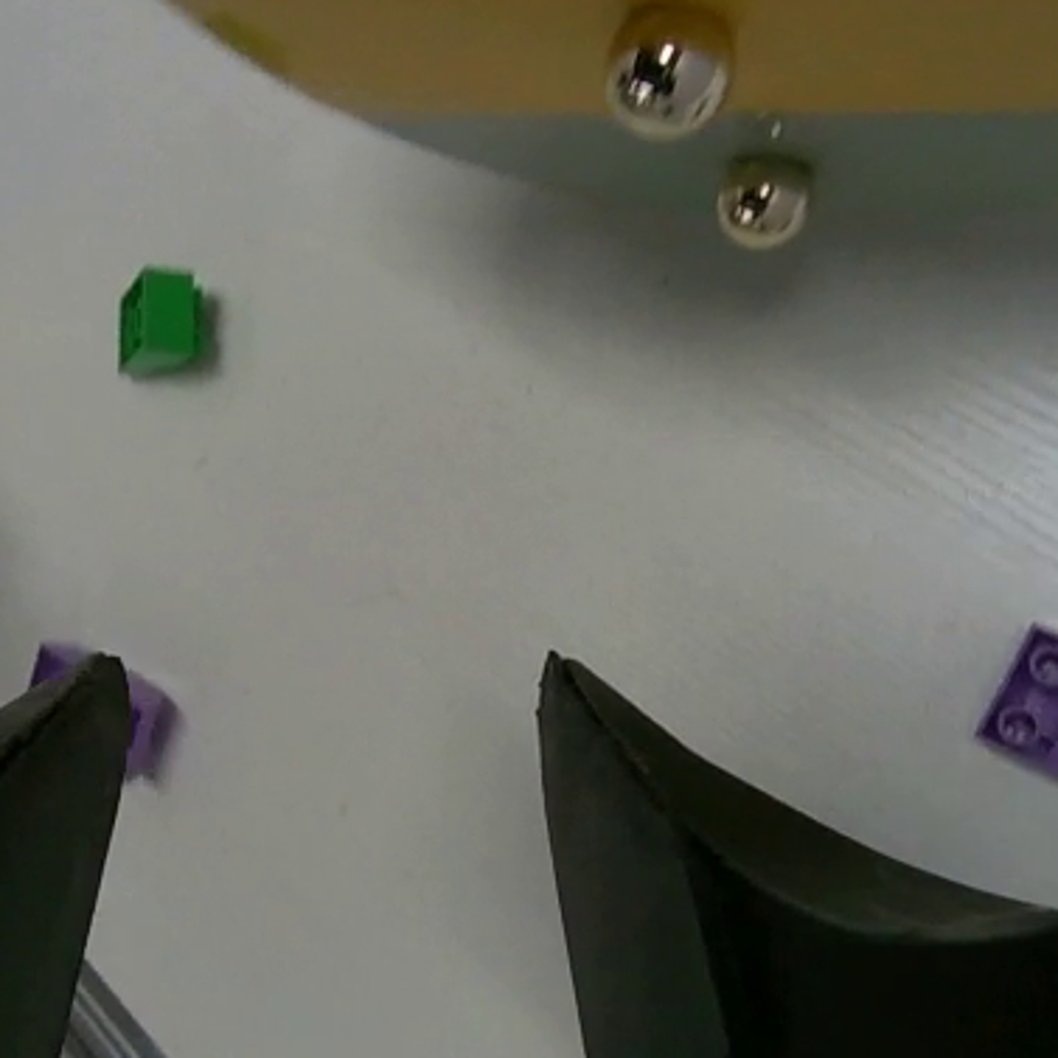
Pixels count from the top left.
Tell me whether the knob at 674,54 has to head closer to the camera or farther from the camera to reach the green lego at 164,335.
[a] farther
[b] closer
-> a
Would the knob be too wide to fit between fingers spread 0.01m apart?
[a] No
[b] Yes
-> b
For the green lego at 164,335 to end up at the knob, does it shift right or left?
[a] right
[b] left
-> a
